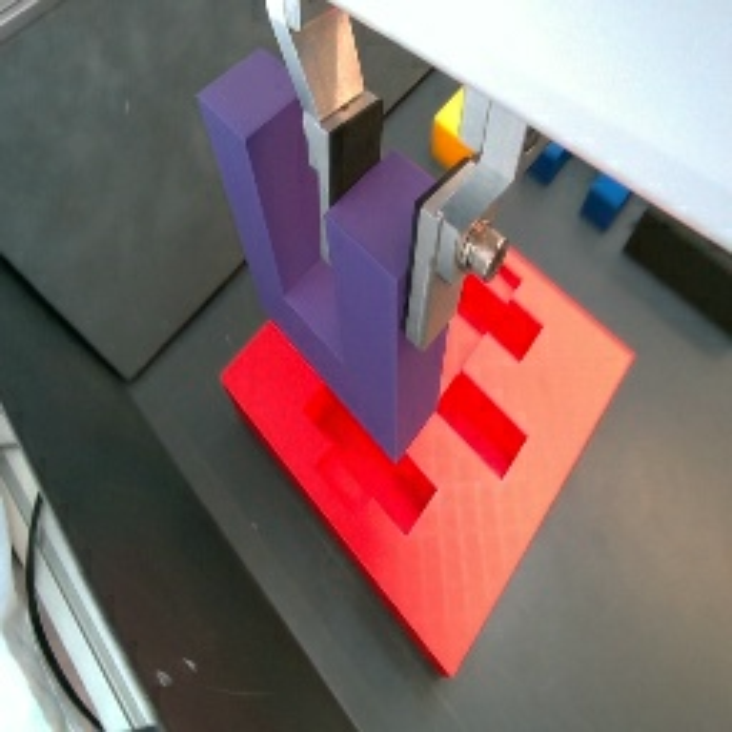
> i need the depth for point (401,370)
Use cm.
16.4 centimeters
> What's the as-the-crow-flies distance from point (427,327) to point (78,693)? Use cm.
36.8 centimeters
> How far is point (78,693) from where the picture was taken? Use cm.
34.1 centimeters
